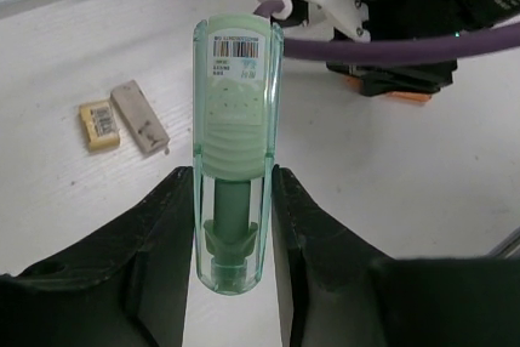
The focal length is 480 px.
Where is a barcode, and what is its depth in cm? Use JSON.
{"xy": [228, 49], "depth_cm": 13.5}
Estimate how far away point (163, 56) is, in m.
0.383
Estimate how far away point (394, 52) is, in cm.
19.3
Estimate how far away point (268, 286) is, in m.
0.351
